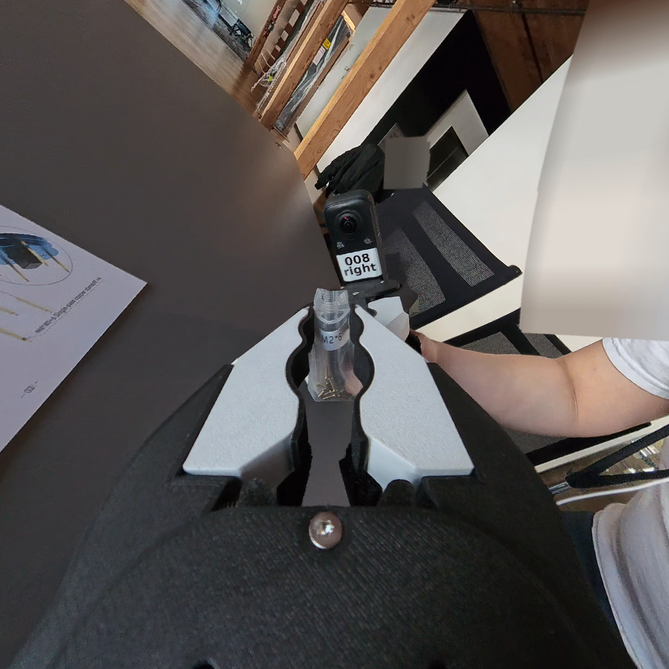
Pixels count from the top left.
Prompt: Measured from the camera, is the spot at pixel (229, 182) farther than the spot at pixel (151, 43)? True or false?
Response: False.

Prompt: Measured from the camera, is the dark grey table near (152, 174) farther than the white printed sheet near (54, 300)? True or false?
Response: True.

Prompt: Measured from the camera, is the spot at pixel (82, 177) farther than the spot at pixel (327, 108)? True or false?
Response: False.

Prompt: Measured from the camera, is the spot at pixel (4, 546) farther than the spot at pixel (241, 475)? True or false?
Response: True.

Prompt: Distance of the spot at pixel (357, 390) from camera < 10 cm? True or false?
Response: False.

Prompt: Based on this photo, what's the distance between the white printed sheet near (54, 300) and the dark grey table near (152, 174)? Measure in centimetres. Digits only.
Response: 21.4

